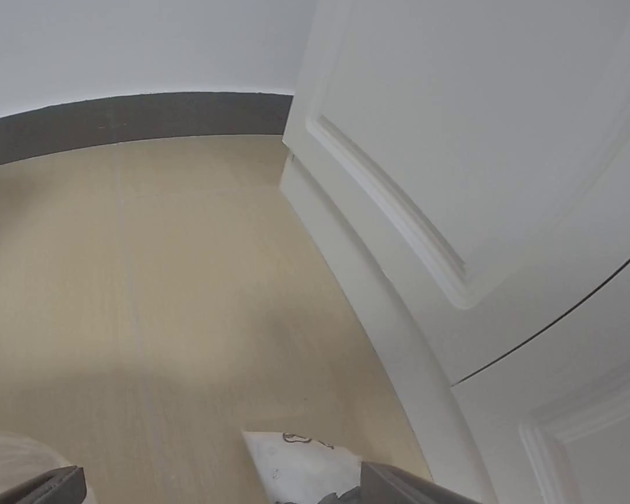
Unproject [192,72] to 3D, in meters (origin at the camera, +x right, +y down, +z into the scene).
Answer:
(-0.201, -0.346, 0.505)

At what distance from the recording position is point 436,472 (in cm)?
27.2

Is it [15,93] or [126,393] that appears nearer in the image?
[126,393]

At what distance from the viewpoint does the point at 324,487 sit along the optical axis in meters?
0.173

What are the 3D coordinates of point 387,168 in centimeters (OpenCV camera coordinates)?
(7.3, -8.2, 30.7)

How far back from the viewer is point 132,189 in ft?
1.387

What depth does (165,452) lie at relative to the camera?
7.87 inches

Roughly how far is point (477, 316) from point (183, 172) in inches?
18.60

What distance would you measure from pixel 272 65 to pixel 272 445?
64.6 centimetres

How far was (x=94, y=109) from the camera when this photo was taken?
1.438 feet

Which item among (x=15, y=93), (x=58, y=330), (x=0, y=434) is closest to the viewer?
(x=0, y=434)

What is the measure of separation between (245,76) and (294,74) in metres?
0.108

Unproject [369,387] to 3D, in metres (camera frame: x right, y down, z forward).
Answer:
(0.069, 0.149, 0.328)

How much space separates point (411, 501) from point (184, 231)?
40.1 cm

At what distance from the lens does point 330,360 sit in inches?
13.14

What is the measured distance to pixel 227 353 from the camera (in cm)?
29.2

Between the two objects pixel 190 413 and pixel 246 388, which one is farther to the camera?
pixel 246 388

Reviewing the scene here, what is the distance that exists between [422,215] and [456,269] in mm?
56

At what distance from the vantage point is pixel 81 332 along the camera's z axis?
241 millimetres

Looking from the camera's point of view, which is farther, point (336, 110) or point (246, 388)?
point (336, 110)

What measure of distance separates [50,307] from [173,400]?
185 millimetres

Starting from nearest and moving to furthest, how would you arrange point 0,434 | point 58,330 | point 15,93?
point 0,434 < point 58,330 < point 15,93

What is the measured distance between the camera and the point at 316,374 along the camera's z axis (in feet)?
1.032
